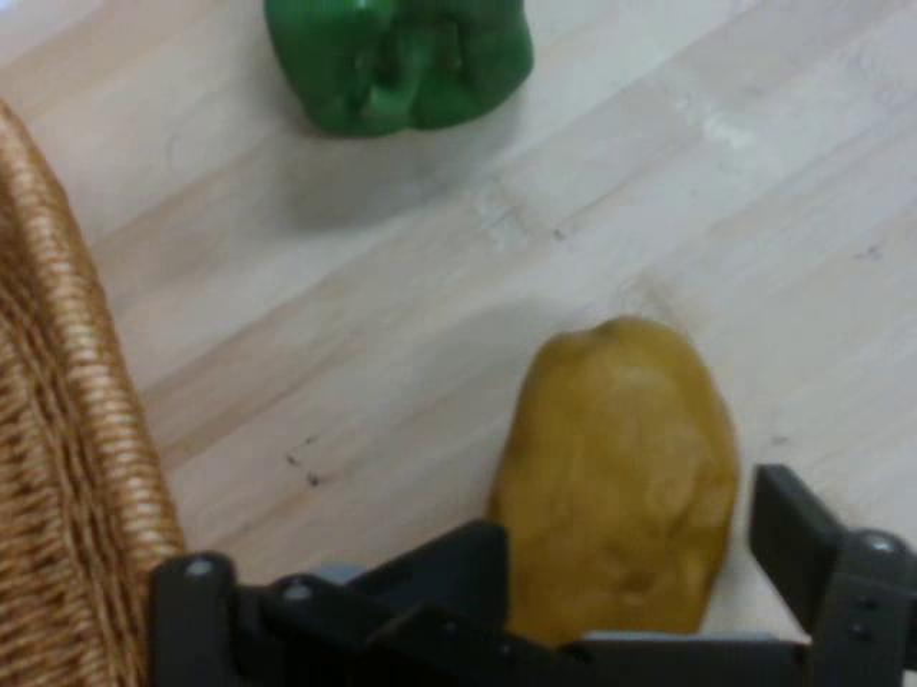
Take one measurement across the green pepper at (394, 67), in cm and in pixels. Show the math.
Actual size ≈ 6.8 cm
Edges: (282, 67), (532, 67)
Apparent size = 532 − 282 = 250 px
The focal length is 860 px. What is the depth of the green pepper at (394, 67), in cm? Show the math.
Distance from the camera = focal length × actual size ÷ apparent size = 860 × 6.8 ÷ 250 = 23.4 cm
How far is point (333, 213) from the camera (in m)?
0.255
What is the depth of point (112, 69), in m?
0.276
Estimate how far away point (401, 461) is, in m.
0.233
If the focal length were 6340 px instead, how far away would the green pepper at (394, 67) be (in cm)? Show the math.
Distance from the camera = focal length × actual size ÷ apparent size = 6340 × 6.8 ÷ 250 = 172.4 cm
